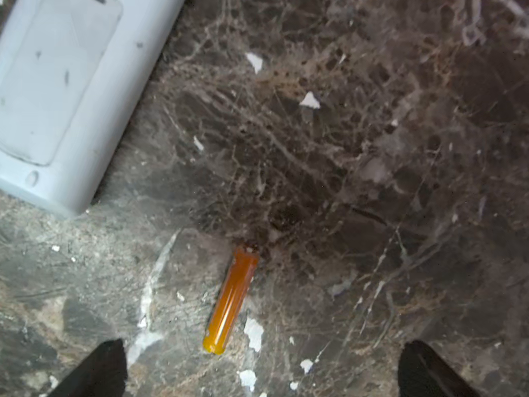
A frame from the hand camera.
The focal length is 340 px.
Input: fingertips to the marble, full move in tool frame pls
[A] left: 10.9 cm; up: 0.5 cm; forward: 7.0 cm [B] right: 10.9 cm; up: 0.5 cm; forward: 7.0 cm
Output: [B] right: 10.9 cm; up: 0.5 cm; forward: 7.0 cm
Input: Current distance from fingertips to the orange battery at pixel <245, 254>?
[A] 5.0 cm [B] 2.9 cm [C] 1.7 cm
Output: [A] 5.0 cm
